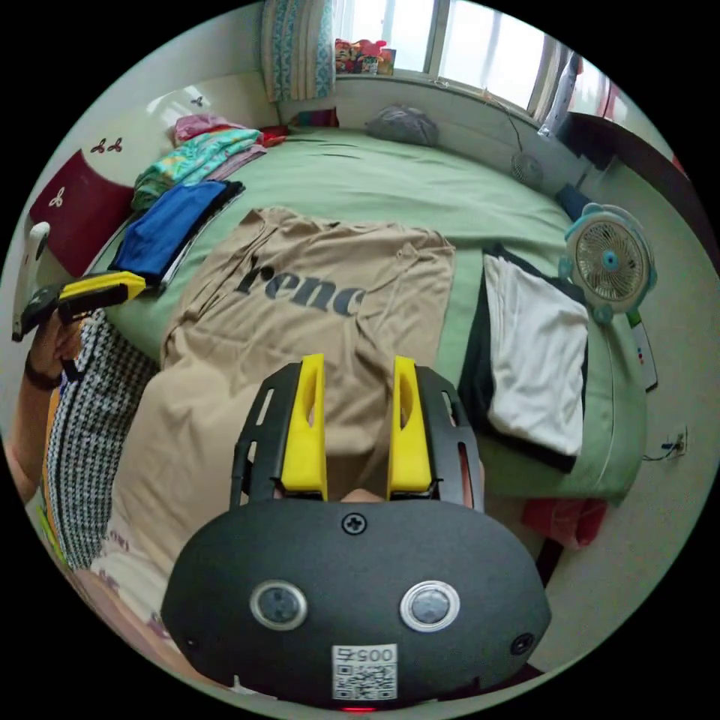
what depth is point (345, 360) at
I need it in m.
0.276

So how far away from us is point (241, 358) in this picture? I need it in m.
0.280

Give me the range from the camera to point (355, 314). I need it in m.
0.304

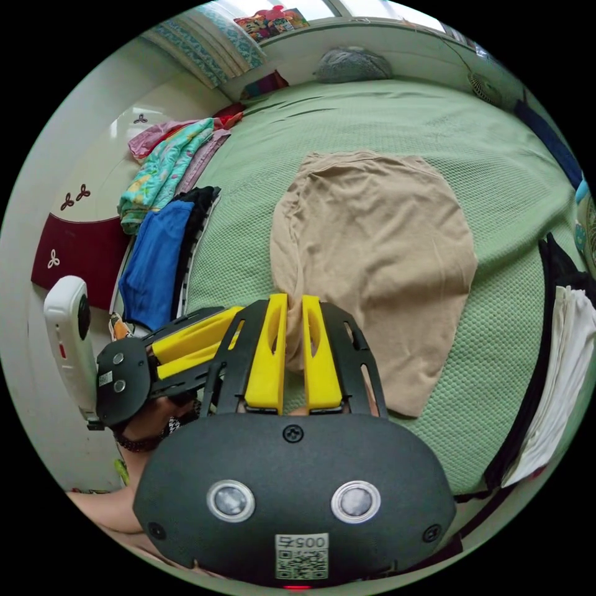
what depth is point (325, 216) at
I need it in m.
0.234

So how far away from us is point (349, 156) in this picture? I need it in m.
0.234

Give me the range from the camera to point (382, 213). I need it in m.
0.197

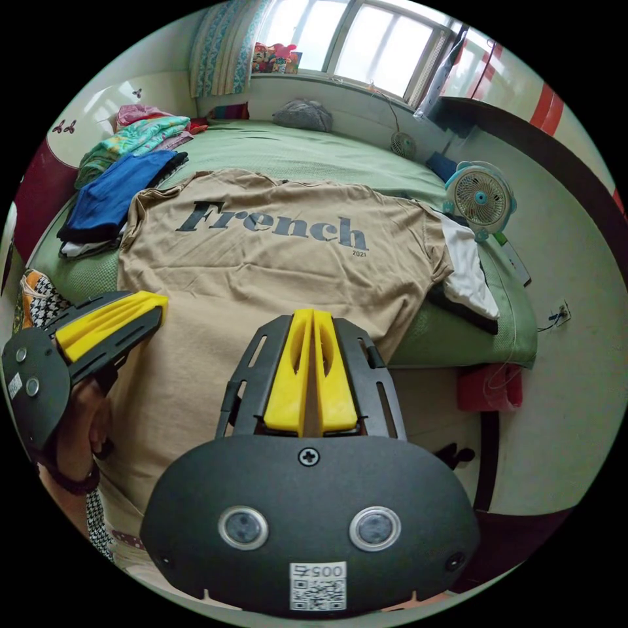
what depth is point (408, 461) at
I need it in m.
0.041

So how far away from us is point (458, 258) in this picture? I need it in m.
0.346

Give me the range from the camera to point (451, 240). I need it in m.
0.362

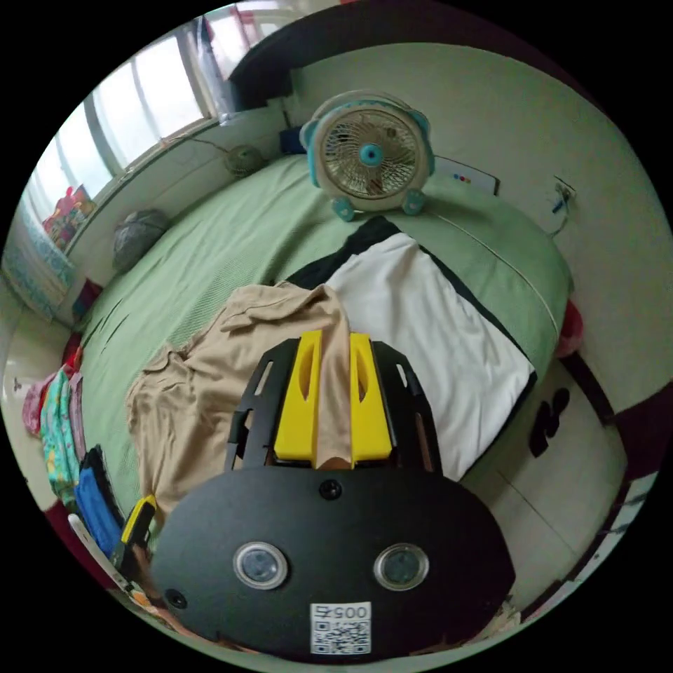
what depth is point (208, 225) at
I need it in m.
0.587

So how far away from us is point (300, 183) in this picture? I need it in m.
0.577

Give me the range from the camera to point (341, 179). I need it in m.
0.354

